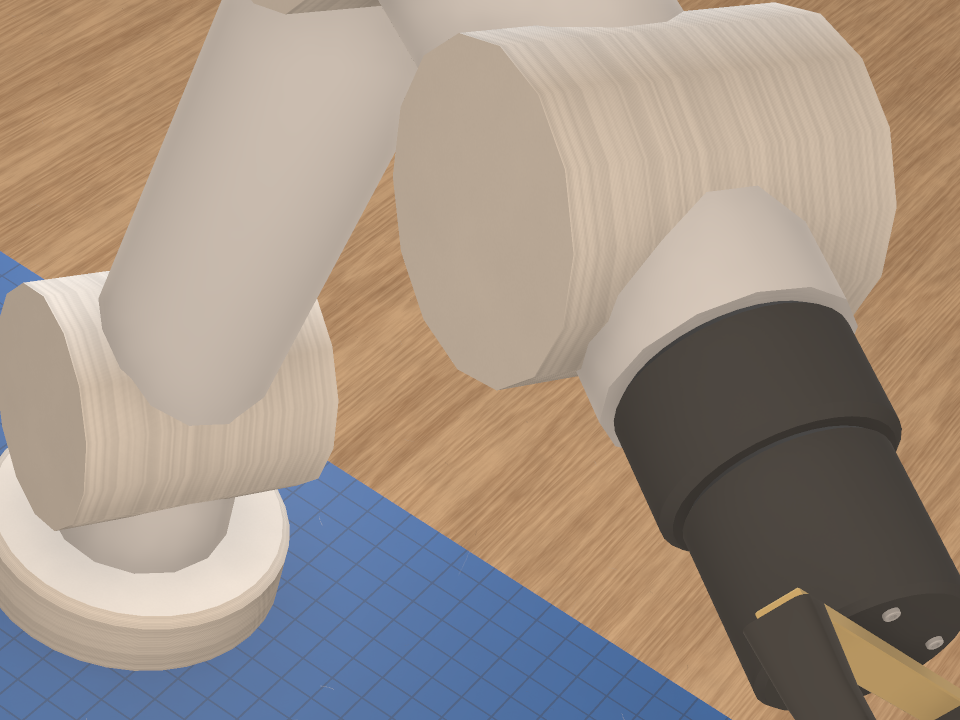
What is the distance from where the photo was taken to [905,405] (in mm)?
2714

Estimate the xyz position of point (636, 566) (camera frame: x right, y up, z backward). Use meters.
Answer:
(0.149, -0.197, -2.432)

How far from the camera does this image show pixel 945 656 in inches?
95.98

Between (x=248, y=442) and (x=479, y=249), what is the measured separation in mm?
336

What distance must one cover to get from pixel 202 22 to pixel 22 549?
189.9 cm

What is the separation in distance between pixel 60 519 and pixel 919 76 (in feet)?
7.601

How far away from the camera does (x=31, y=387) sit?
107.4cm

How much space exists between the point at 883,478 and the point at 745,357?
5.0 cm

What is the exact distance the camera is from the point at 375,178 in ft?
3.075

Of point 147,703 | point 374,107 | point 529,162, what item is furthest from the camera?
point 147,703

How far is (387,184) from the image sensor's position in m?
2.794

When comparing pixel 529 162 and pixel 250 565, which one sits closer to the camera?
pixel 529 162

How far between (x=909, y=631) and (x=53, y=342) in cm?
46.2

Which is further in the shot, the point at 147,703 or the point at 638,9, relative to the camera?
the point at 147,703

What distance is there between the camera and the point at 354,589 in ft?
3.892

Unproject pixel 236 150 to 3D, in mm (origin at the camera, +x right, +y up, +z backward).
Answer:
(-87, 75, -912)

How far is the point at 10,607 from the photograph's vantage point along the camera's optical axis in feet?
3.658

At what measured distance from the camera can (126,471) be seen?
1.043 meters

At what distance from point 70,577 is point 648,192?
46.8 centimetres

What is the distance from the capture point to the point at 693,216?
723mm

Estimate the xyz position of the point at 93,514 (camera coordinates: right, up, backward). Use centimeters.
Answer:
(-16.0, -6.4, -105.5)

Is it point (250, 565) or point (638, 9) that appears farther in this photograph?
point (250, 565)

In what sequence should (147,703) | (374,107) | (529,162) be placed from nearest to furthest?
(529,162) → (374,107) → (147,703)
